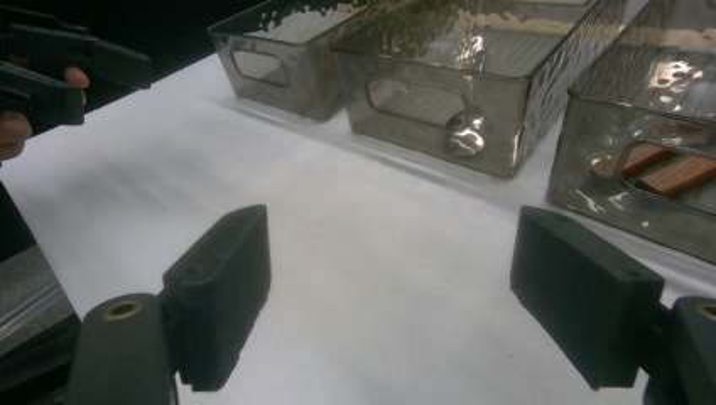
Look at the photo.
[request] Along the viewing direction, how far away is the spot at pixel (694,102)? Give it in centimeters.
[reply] I'd estimate 28.2 cm.
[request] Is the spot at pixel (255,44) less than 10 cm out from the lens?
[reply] no
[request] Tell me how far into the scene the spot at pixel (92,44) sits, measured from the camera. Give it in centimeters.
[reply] The depth is 25.8 cm.
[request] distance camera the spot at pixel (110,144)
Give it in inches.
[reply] Roughly 15.5 in from the viewpoint.
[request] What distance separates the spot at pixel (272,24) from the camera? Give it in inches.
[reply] It's about 17.4 in away.
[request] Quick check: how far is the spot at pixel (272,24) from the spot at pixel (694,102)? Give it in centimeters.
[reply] Approximately 42.0 cm.
